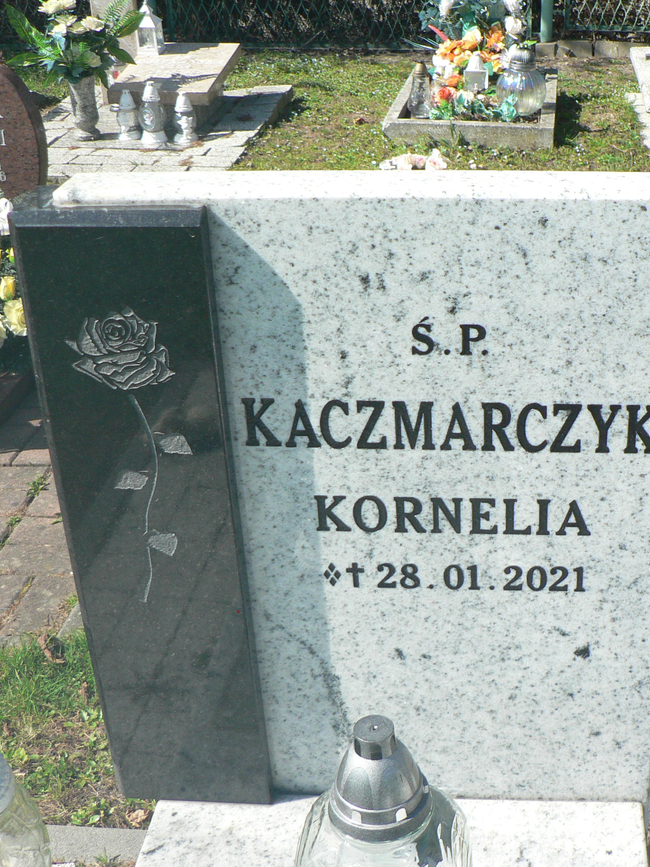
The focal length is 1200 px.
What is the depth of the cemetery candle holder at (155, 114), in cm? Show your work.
Opposite edges: (151, 80), (154, 147)
True span ≈ 26.4 cm
Span in the image = √((154 − 151)² + (147 − 80)²) = 67 px
Depth = focal length × true span / span in the image = 1200 × 26.4 / 67 = 472.8 cm
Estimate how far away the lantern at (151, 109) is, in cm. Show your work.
Opposite edges: (151, 80), (154, 147)
True span ≈ 26.5 cm
Span in the image = √((154 − 151)² + (147 − 80)²) = 67 px
Depth = focal length × true span / span in the image = 1200 × 26.5 / 67 = 474.6 cm
